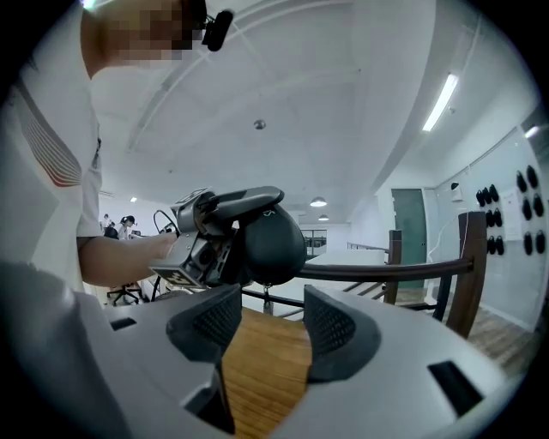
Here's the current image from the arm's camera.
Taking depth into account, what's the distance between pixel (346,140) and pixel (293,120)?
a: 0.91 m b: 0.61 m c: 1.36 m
c
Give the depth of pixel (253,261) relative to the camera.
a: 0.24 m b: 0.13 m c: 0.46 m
b
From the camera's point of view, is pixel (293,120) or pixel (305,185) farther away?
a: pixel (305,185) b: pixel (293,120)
a
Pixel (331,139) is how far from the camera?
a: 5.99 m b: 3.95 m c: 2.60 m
c
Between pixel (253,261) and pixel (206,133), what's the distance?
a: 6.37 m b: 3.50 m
b
